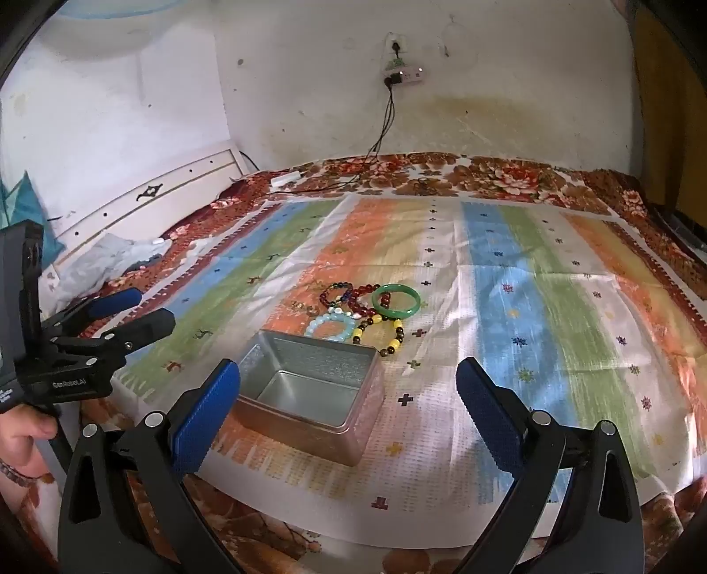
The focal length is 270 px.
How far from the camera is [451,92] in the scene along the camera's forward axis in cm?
83.5

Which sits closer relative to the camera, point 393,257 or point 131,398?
point 131,398

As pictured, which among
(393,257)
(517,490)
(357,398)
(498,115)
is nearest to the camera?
(517,490)

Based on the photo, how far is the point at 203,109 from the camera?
1.045 m

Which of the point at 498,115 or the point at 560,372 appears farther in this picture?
the point at 498,115

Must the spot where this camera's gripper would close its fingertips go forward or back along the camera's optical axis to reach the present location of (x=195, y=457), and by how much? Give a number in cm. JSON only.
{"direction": "back", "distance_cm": 6.4}

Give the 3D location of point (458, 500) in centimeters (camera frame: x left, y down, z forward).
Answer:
(-8.8, 17.4, 16.0)

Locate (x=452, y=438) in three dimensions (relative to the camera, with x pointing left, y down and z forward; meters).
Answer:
(-0.093, 0.138, 0.213)

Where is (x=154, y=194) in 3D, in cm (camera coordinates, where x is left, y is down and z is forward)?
(84.2, -40.3, 87.8)

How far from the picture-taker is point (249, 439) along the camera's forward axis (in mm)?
239

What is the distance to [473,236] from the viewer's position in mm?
558

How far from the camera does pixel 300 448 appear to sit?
224mm

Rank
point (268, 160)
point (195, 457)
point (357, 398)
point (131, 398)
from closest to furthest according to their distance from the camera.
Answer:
point (195, 457) < point (357, 398) < point (131, 398) < point (268, 160)

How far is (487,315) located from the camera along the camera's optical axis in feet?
1.165

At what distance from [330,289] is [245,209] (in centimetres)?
70.9

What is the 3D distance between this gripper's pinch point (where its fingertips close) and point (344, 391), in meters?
0.174

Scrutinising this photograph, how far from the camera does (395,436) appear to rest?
0.228 metres

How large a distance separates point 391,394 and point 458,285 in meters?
0.227

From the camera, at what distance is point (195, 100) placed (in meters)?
0.984

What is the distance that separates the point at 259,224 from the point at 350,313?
542 millimetres

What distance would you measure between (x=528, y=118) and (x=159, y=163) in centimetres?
160.6

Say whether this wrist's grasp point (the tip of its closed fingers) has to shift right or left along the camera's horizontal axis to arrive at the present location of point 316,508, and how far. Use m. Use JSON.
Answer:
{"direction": "left", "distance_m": 0.032}

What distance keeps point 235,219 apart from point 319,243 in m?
0.457

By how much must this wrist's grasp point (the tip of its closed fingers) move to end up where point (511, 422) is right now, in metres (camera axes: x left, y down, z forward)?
(-0.048, 0.004, -0.063)

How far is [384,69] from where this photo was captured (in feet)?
2.820

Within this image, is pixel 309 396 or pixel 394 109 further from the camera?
pixel 394 109

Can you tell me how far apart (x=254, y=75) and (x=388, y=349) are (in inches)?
58.58
